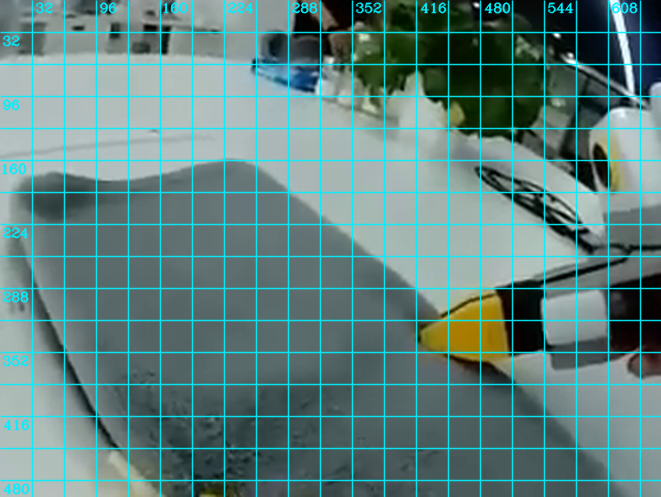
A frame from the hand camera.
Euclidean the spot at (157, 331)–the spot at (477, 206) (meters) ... 0.46
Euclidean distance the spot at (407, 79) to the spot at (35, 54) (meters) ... 2.28
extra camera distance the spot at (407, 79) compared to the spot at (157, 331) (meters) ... 0.56
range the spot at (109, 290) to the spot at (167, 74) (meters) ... 0.65
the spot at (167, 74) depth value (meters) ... 0.69
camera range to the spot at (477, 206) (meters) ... 0.53
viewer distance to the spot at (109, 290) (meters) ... 0.16
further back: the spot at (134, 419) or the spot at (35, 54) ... spot at (35, 54)
